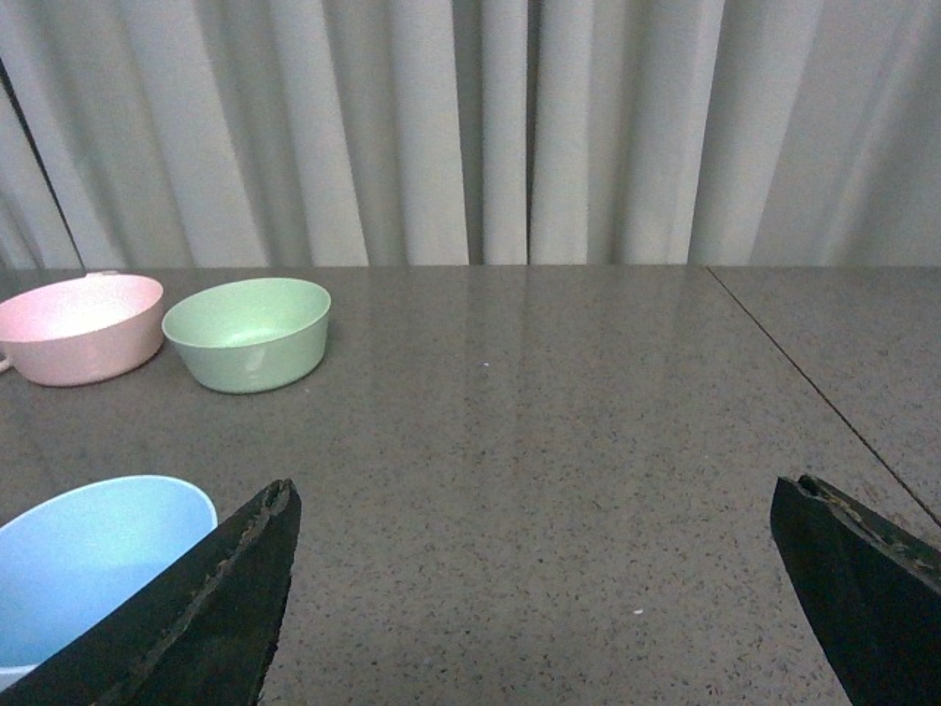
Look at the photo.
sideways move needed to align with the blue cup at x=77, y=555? left: 0.157 m
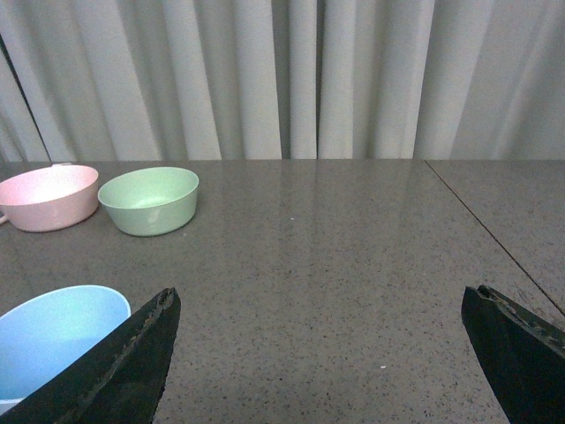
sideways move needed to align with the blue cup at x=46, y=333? left: 0.158 m
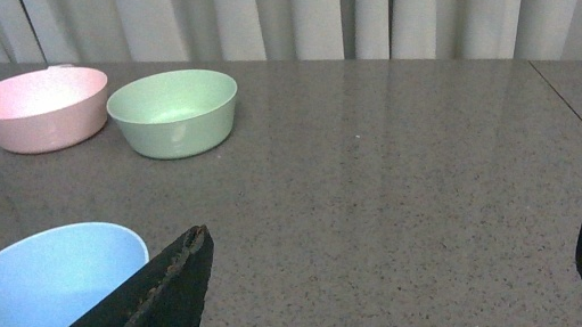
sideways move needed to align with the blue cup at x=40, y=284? left: 0.158 m
